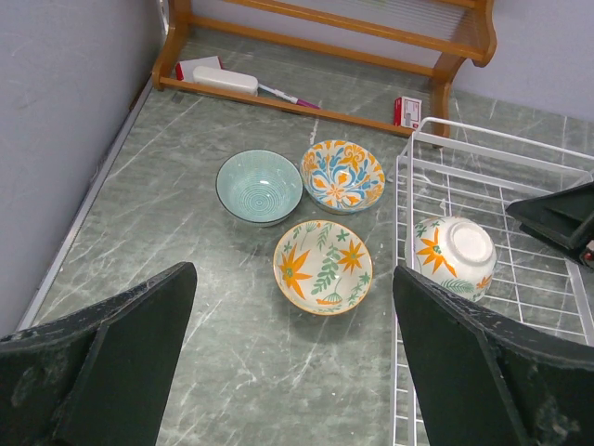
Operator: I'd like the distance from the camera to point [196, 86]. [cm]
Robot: 58.1 cm
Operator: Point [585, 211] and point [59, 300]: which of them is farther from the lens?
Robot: point [59, 300]
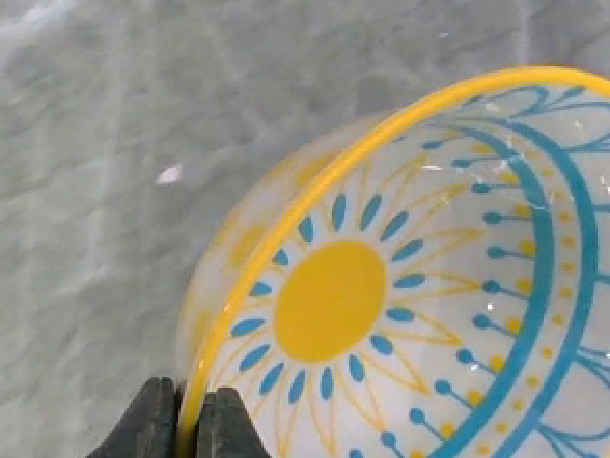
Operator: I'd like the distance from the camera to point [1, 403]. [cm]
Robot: 20.7 cm
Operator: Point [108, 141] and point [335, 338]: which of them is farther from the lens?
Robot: point [108, 141]
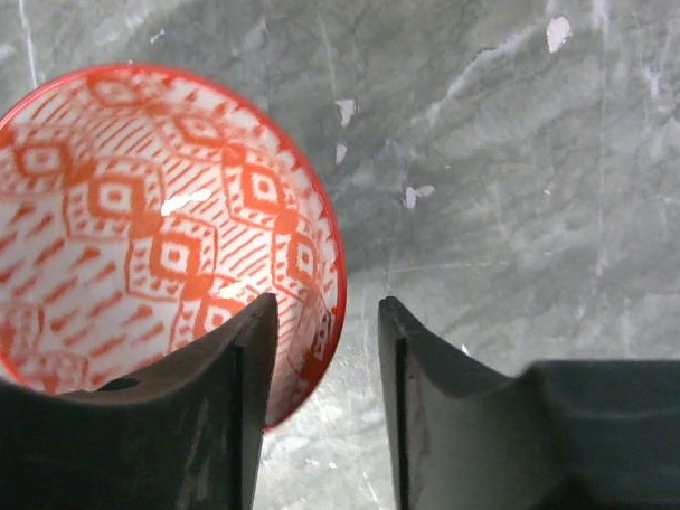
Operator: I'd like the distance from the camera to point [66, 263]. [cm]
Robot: 14.9 cm
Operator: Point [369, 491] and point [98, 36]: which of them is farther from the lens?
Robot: point [369, 491]
